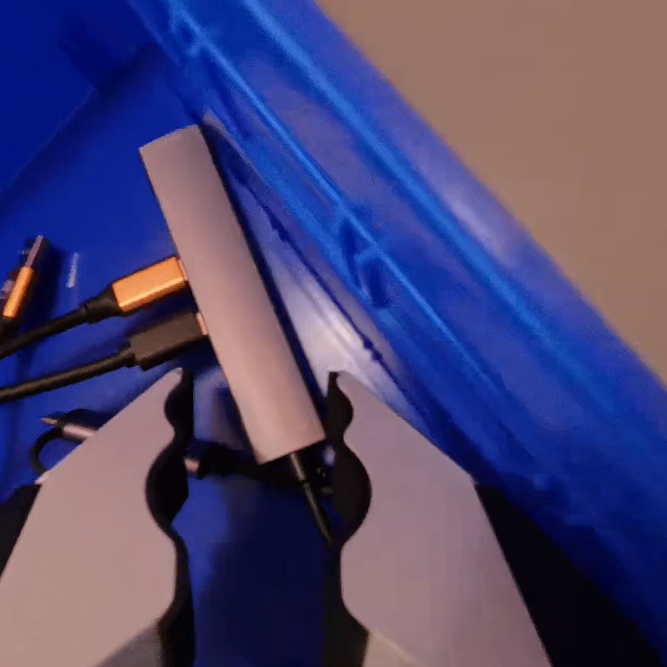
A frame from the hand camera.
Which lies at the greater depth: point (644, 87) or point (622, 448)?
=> point (644, 87)
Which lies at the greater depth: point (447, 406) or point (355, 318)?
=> point (355, 318)
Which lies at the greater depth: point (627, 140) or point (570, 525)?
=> point (627, 140)
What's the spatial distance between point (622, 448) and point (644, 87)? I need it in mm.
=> 136 mm
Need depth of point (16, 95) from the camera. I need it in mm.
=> 175 mm
